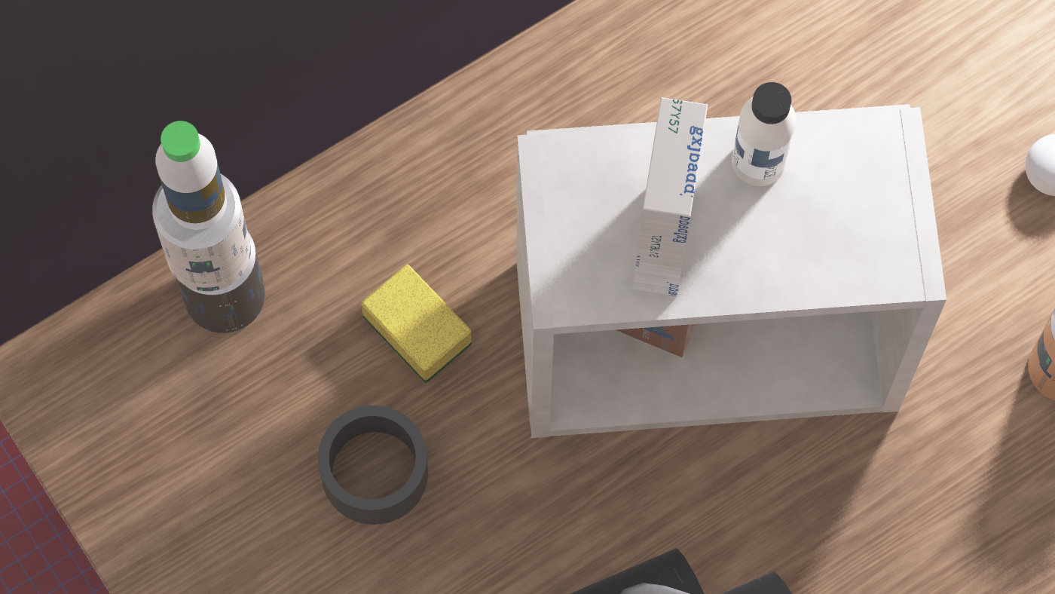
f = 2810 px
### how far away is the box @ (669, 196) from the can @ (206, 247)
0.45 m

### For my lab report, what is the width of the box @ (669, 196)?
0.04 m

